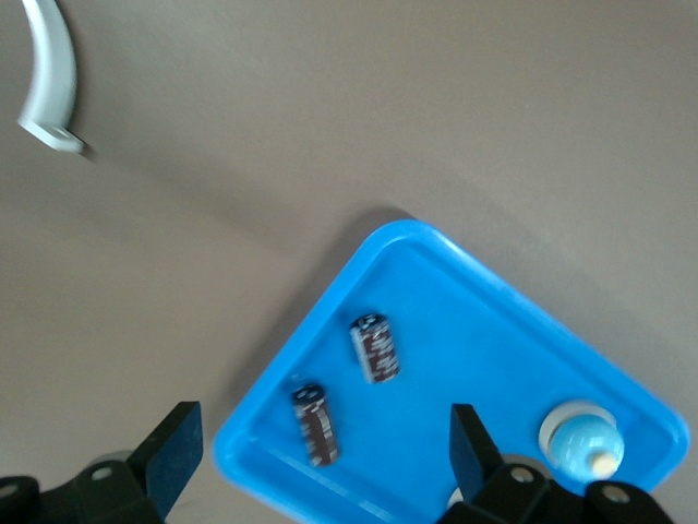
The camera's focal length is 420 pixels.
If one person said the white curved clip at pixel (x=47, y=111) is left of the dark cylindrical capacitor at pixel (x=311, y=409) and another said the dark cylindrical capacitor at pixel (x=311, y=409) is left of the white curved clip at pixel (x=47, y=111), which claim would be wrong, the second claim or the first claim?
The second claim.
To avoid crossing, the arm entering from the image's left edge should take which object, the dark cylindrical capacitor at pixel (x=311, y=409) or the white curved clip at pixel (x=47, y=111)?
The white curved clip.
